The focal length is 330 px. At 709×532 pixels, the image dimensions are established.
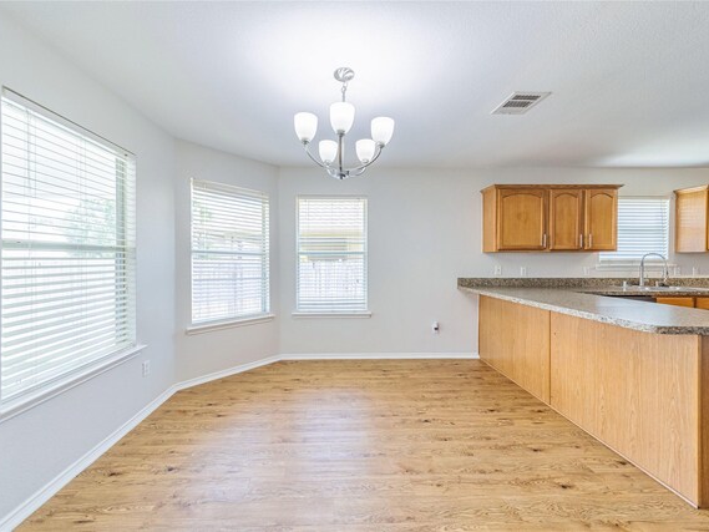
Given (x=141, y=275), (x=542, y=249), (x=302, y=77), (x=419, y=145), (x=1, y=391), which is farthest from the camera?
(x=542, y=249)

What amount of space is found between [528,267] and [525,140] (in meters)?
1.76

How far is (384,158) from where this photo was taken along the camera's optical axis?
3.89 metres

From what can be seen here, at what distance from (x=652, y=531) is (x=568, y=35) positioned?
2.46 meters

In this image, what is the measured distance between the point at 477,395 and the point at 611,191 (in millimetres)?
3006

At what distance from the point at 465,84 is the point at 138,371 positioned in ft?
10.6

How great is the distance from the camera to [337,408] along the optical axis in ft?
9.39

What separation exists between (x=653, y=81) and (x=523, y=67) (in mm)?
929

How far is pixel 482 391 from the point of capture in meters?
3.28

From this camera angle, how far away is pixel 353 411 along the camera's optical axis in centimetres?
280

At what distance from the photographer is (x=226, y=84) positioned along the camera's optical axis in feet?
7.17

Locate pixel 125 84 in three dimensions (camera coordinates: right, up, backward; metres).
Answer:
(-1.54, 1.22, -2.18)

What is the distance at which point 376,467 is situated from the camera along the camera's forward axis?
2.04m

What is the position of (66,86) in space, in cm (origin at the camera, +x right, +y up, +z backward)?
(-171, 106, -191)

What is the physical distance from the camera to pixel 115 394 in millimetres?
2320

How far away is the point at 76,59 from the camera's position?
1.91 meters

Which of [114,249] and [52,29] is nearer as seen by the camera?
[52,29]

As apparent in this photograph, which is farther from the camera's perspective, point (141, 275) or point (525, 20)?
point (141, 275)

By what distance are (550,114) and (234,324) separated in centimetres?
359

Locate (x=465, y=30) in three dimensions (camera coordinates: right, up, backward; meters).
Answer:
(0.55, 1.19, -1.71)

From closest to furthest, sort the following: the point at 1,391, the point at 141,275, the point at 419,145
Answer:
1. the point at 1,391
2. the point at 141,275
3. the point at 419,145

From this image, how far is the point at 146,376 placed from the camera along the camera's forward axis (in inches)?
107

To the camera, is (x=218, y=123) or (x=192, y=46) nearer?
(x=192, y=46)
